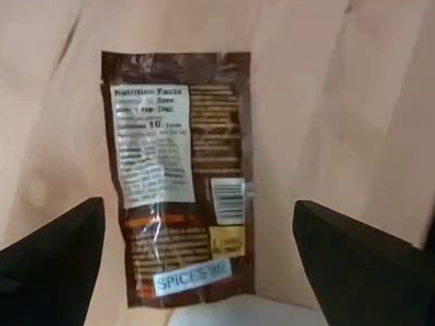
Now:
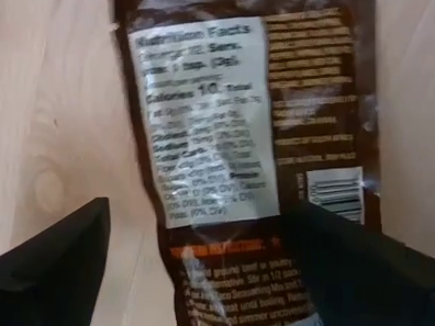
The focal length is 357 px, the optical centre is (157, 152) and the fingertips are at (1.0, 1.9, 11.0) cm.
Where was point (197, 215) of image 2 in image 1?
[144, 199]
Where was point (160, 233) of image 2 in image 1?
[120, 211]
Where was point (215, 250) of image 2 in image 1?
[153, 221]
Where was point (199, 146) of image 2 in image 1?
[147, 157]
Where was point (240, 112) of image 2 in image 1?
[172, 139]
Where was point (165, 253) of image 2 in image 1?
[122, 224]
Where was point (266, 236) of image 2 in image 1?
[186, 213]
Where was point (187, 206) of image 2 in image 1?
[138, 194]
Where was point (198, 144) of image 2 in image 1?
[147, 155]
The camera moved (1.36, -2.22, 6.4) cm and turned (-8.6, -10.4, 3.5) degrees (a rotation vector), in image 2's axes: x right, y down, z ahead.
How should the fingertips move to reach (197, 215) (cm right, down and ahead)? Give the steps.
In image 1: (144, 199)
Lens distortion: small
Corrected for the turn = (144, 199) rotated by (8.6, 10.4, -3.5) degrees = (210, 144)
Parallax in y = 144 - 215 = -71 px
Pixels from centre = 144 - 152 = -8 px
Depth = (focal length * move down - pixels from centre * move ahead) / parallax = (357 * (-2.22) - (-8) * 6.4) / (-71) = (-792.54 - (-51.2)) / (-71) = -741.34 / (-71) = 10.4 cm
Right of the camera = (x - centre x) * depth / focal length = (197 - 157) * 10.4 / 357 = 1.2 cm
Down from the camera = (y - centre y) * depth / focal length = (215 - 152) * 10.4 / 357 = 1.8 cm
Offset = (right, down, depth) - fingertips = (1.2, 1.8, 10.4) - (1.0, 1.9, 11.0) = (0.2, -0.1, -0.6) cm
Between the fingers? yes
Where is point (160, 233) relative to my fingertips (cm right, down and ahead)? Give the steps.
In image 1: (120, 211)
Lens distortion: small
Corrected for the turn = (120, 211) rotated by (8.6, 10.4, -3.5) degrees = (187, 157)
Parallax in y = 157 - 233 = -76 px
Pixels from centre = 157 - 152 = 5 px
Depth = (focal length * move down - pixels from centre * move ahead) / parallax = (357 * (-2.22) - 5 * 6.4) / (-76) = (-792.54 - 32) / (-76) = -824.54 / (-76) = 10.8 cm
Right of the camera = (x - centre x) * depth / focal length = (160 - 157) * 10.8 / 357 = 0.1 cm
Down from the camera = (y - centre y) * depth / focal length = (233 - 152) * 10.8 / 357 = 2.5 cm
Offset = (right, down, depth) - fingertips = (0.1, 2.5, 10.8) - (1.0, 1.9, 11.0) = (-0.9, 0.6, -0.2) cm
Between the fingers? yes
